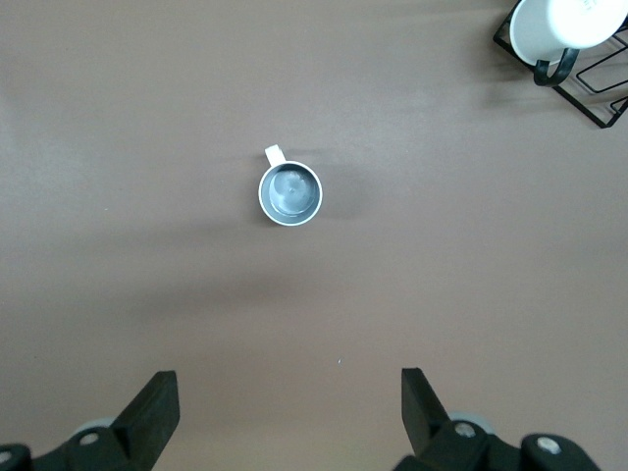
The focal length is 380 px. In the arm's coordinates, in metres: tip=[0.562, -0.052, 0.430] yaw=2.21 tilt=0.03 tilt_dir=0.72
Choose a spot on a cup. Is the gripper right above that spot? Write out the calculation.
Cup: pixel (290, 190)
Spot straight below the gripper: (305, 234)
Error right in the picture ≈ -0.021 m
Error up in the picture ≈ 0.068 m
Picture right, in the arm's axes = (cos(yaw), sin(yaw)) = (cos(2.21), sin(2.21)) = (-0.597, 0.803)
Picture up, in the arm's axes = (-sin(yaw), cos(yaw)) = (-0.803, -0.597)
Move = error right × picture right + error up × picture up = -0.021 × (-0.597, 0.803) + 0.068 × (-0.803, -0.597) = (-0.042, -0.057) m
Target = tip + move = (0.562, -0.052) + (-0.042, -0.057) = (0.520, -0.109) m
Length of the move = √((-0.042)² + (-0.057)²) = 0.071 m
Lined up (within 0.02 m)? 0.071 ≥ 0.02, so no
